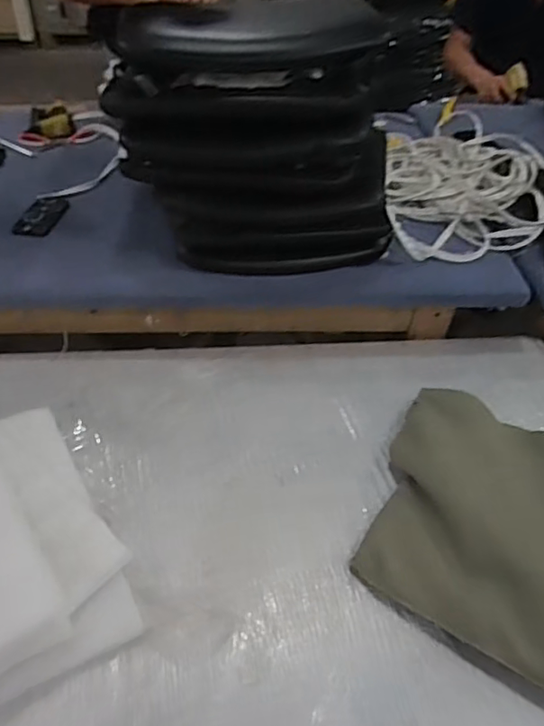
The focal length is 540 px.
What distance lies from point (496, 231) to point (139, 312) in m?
0.787

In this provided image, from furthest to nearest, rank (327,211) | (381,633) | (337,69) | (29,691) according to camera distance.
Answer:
(327,211), (337,69), (381,633), (29,691)

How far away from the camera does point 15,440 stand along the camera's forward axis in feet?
2.929

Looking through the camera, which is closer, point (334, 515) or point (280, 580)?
point (280, 580)

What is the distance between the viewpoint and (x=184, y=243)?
1.149m

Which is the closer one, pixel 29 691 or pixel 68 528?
pixel 29 691

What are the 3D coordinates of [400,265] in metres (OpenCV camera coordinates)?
(0.262, -0.191, 1.223)

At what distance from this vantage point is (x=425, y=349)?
4.189 ft

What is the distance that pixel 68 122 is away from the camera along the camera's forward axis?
165.0 cm

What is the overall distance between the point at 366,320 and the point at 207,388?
379 mm

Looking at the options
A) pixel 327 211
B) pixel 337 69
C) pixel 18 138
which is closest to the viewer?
pixel 337 69

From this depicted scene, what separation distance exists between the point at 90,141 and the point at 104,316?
2.232 feet

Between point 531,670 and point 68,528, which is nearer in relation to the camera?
point 531,670

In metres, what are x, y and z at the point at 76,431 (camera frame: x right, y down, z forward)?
(-0.356, 0.127, 0.957)

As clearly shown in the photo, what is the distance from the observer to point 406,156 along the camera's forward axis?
153.2 cm

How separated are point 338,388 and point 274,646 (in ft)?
1.758

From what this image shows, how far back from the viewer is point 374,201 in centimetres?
113.9

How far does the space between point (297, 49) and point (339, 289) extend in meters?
0.415

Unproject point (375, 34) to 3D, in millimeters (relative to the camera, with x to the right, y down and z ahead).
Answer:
(160, -515, 1018)

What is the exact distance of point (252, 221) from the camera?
109.9 cm

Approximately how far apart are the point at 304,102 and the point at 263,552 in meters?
0.700

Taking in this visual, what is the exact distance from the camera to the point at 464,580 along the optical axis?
74.1 centimetres

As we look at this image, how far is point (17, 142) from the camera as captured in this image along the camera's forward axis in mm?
1595
